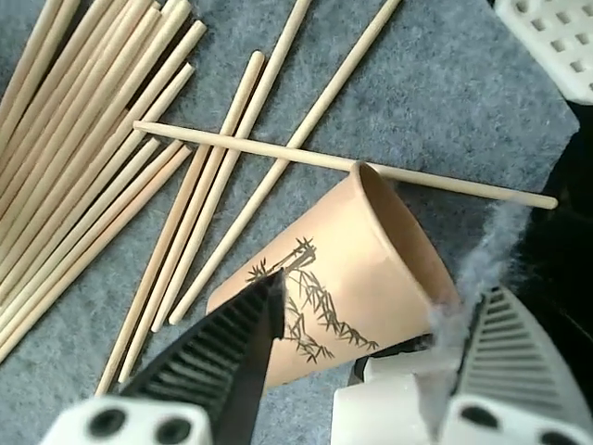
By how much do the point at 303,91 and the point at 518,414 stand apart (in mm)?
154

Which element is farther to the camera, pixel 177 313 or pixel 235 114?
pixel 177 313

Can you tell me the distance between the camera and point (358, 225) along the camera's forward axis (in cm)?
13.1

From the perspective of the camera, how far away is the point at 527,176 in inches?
7.24

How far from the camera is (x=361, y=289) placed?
133mm

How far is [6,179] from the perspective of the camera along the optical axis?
21.7 centimetres

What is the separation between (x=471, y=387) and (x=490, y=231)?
126mm

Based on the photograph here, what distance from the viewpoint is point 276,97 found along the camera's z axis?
193 mm

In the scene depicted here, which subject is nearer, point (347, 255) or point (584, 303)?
point (347, 255)

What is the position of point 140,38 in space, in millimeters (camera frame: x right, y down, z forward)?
(-69, -82, 186)

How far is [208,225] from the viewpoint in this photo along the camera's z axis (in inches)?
8.38

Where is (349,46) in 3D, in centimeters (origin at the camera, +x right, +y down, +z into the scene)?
(2.3, -7.7, 18.3)

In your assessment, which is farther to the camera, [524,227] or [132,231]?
[132,231]

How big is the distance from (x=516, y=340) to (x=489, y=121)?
0.385 feet

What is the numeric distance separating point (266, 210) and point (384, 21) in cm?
9.9

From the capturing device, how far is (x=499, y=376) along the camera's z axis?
0.084 metres

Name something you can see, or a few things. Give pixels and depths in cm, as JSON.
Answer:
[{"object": "fallen paper cup", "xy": [343, 269], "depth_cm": 13.5}]

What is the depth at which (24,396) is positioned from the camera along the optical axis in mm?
258
